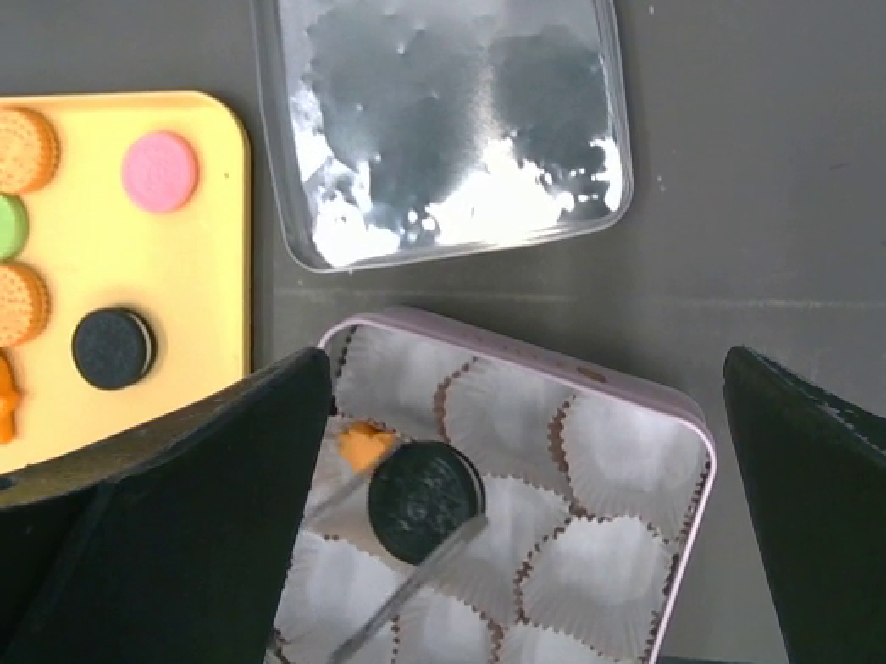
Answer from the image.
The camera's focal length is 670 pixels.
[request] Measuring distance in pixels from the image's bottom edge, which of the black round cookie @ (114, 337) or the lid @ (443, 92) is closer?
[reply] the black round cookie
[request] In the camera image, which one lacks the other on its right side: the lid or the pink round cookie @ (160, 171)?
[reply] the lid
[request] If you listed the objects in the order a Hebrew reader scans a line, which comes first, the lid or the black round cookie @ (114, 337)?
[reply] the lid
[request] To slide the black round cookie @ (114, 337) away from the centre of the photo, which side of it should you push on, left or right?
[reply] right
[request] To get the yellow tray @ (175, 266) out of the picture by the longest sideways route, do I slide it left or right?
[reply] right
